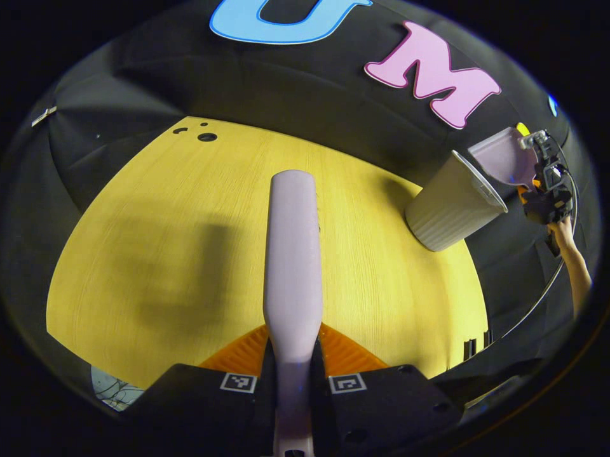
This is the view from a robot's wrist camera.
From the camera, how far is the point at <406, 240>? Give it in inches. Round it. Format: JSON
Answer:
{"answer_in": 18}
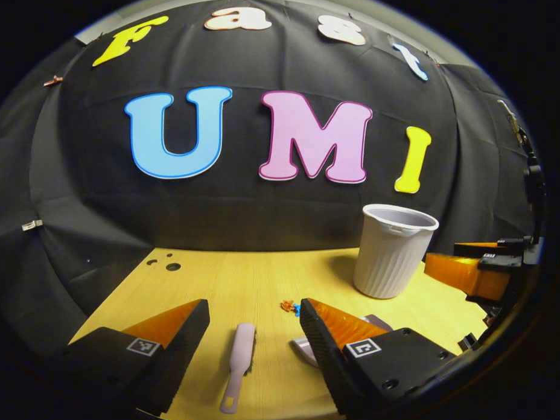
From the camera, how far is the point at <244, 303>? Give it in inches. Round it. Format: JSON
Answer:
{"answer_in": 17}
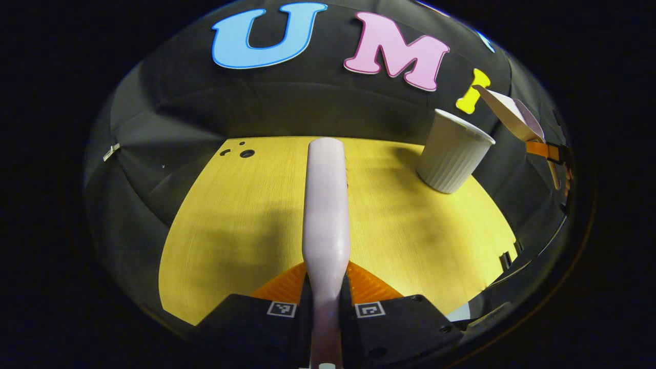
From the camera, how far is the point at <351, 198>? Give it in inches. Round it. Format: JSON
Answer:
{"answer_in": 16}
